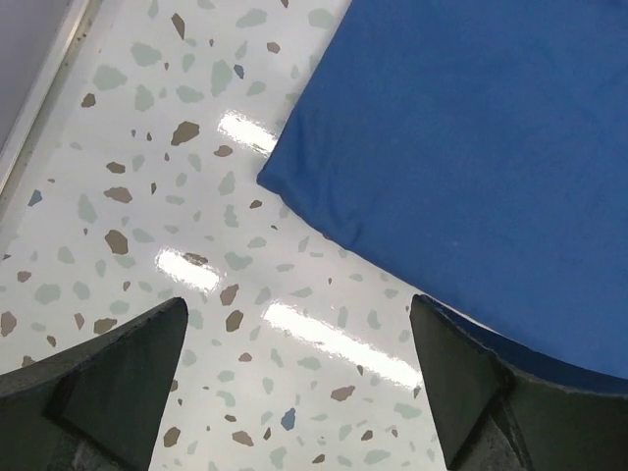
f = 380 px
### distance camera point column 78, row 33
(a) 23 in (b) 48 in (c) 11 in (d) 101 in
c

### Calculate the distance from point column 480, row 41 to point column 87, row 53.
(a) 12 in (b) 7 in (c) 4 in (d) 2 in
a

### Please compute the straight-line distance between point column 315, row 181 and point column 78, row 33.
(a) 8 in (b) 35 in (c) 13 in (d) 21 in
a

### Point column 193, row 341 — depth?
(a) 21 in (b) 13 in
b

### the camera and point column 412, row 183 less than 7 in apart?
(a) No (b) Yes
a

### Is point column 87, row 53 less than 20 in away from where the picture was taken?
(a) No (b) Yes
b

### what is distance of point column 236, row 236 to the camera
(a) 12 in (b) 9 in
a

### How far back from the lens is point column 315, row 181?
(a) 12 in (b) 7 in
a

